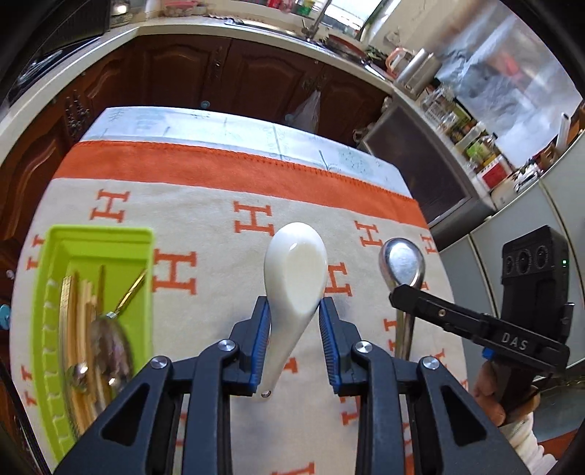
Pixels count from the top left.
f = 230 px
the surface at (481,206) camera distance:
518 mm
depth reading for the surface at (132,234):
152 mm
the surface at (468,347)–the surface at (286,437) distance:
634 mm
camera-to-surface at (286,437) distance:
156 mm
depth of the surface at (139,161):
227 mm
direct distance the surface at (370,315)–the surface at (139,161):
355 mm
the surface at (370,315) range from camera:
257 mm
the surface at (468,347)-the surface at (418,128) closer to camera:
The surface at (468,347)
